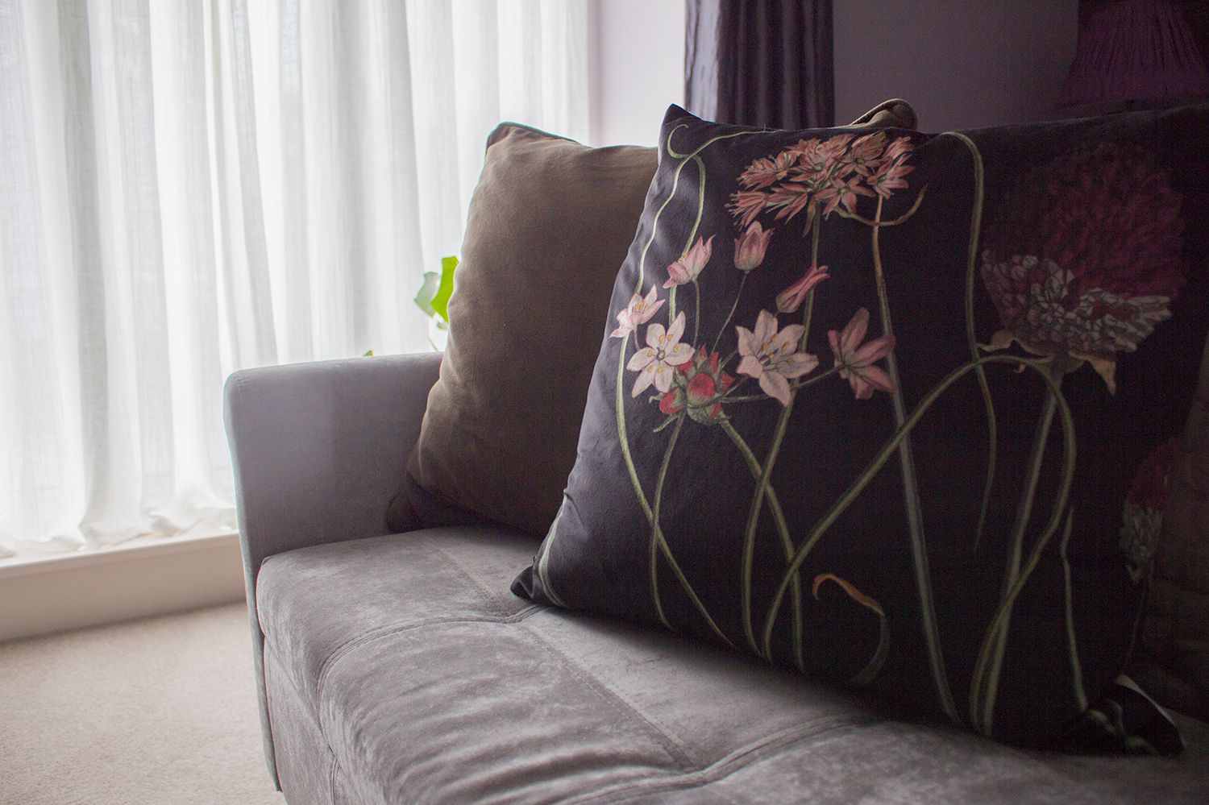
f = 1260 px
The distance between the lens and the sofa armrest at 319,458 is 5 feet.
